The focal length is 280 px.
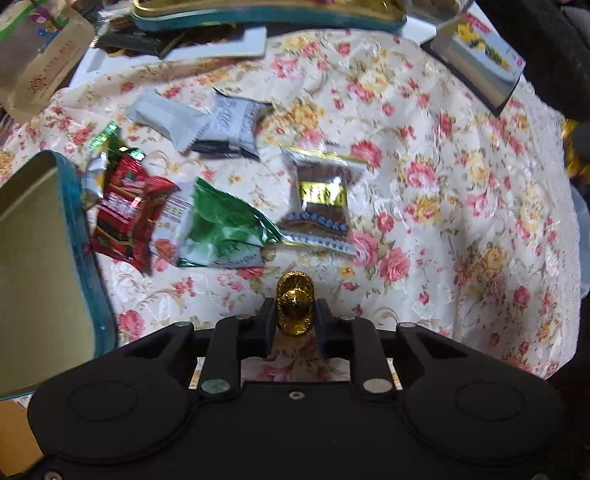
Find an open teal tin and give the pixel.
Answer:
(44,266)

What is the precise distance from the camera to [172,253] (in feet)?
0.57

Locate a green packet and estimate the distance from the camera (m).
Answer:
(221, 231), 0.169 m

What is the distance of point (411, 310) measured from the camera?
0.640 ft

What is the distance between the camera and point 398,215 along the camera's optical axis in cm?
20.9

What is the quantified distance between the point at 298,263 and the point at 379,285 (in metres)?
0.06

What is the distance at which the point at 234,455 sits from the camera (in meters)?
0.04

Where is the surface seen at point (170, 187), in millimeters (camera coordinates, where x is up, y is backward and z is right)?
(38, -180, -91)

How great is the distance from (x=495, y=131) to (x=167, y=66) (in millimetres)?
343

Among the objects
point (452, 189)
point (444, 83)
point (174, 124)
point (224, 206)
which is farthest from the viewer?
point (444, 83)

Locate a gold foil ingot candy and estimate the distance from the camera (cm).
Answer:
(295, 307), 14.9 cm

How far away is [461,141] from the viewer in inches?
8.94

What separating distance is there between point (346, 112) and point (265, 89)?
2.94 inches

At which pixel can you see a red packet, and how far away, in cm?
(127, 218), 16.1 cm

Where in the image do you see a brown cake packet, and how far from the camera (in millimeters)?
(323,201), 174 millimeters

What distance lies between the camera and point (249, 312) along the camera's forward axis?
188 mm

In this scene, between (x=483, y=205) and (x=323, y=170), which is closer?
(x=323, y=170)

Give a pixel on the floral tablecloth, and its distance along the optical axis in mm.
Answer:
(461,222), 205 mm

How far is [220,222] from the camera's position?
0.17m

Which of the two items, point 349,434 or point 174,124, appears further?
point 174,124

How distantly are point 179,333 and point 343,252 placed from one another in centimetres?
12.9

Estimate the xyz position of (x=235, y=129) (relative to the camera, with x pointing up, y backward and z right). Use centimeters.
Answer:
(8.1, -18.6, -4.5)

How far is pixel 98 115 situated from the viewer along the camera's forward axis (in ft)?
0.67
